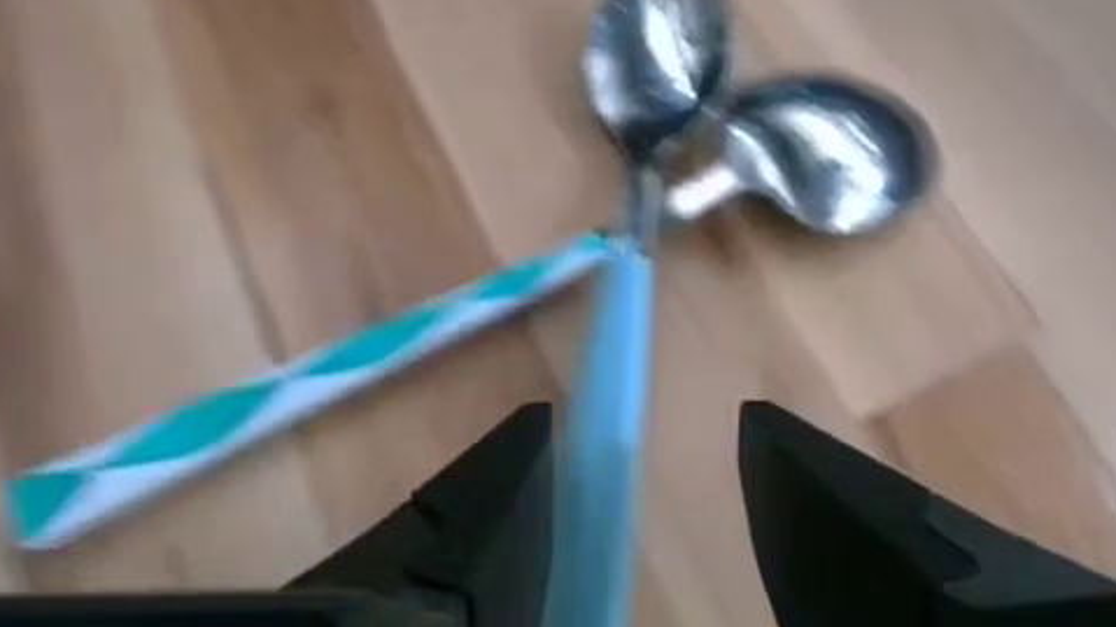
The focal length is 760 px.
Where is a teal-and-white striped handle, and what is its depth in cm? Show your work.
Location: (294, 383)
Opposite edges: (10, 522), (594, 270)
Apparent size = √((594 - 10)² + (522 - 270)²) = 636 px
Physical size ≈ 10.0 cm
Depth = focal length × physical size / apparent size = 760 × 10.0 / 636 = 11.9 cm
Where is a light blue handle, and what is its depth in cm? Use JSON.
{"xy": [606, 420], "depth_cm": 12.3}
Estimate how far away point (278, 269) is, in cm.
14.1
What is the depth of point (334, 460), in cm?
12.7
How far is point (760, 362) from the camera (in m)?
0.14
